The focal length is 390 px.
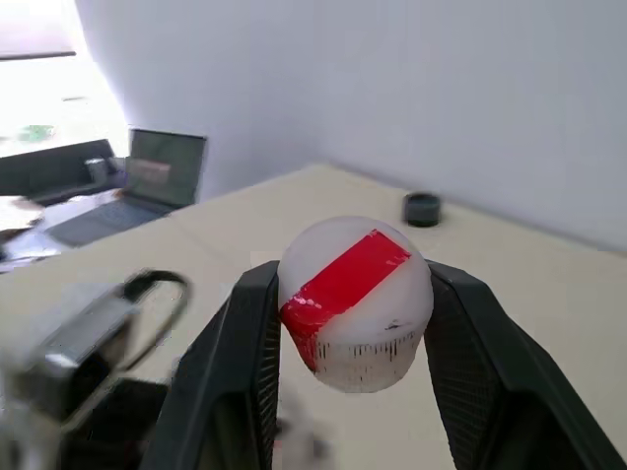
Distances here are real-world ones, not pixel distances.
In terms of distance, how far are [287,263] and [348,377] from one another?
1.08 inches

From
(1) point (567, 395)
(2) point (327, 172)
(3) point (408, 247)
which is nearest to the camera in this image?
(1) point (567, 395)

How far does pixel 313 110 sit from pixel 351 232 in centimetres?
81.0

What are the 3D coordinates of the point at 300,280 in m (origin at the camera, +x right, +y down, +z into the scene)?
(-0.003, 0.009, 0.080)

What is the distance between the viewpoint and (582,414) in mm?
57

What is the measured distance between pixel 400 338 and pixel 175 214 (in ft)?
2.329

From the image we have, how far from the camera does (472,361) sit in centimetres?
6.5

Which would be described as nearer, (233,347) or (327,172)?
(233,347)

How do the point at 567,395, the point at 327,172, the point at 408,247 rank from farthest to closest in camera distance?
the point at 327,172 → the point at 408,247 → the point at 567,395

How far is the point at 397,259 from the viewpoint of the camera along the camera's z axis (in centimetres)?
8.0

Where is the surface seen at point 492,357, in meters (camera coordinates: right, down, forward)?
(0.028, 0.019, 0.061)

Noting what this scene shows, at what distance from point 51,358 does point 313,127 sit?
78.3 cm

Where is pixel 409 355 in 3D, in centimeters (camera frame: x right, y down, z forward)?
(2.0, 2.5, 8.2)

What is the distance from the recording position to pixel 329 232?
0.089 meters

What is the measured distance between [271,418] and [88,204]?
1.216 meters

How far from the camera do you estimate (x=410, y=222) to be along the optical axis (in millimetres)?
624

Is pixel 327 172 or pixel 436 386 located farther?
pixel 327 172

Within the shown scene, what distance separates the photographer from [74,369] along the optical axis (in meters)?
0.142

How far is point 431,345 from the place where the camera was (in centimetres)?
8.7

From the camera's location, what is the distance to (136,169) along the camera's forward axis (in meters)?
1.077

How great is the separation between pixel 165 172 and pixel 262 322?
1047mm

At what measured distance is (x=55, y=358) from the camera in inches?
5.56
